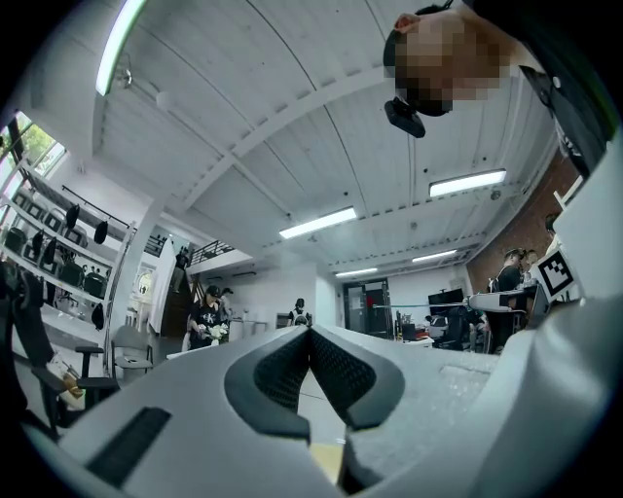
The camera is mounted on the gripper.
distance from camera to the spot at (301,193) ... 2.15 metres
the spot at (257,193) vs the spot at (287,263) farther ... the spot at (287,263)
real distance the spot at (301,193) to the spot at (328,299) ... 3.67 metres
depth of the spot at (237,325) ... 4.03 metres
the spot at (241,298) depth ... 5.21 metres
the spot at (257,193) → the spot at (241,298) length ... 4.48 metres
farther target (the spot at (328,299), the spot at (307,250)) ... the spot at (328,299)
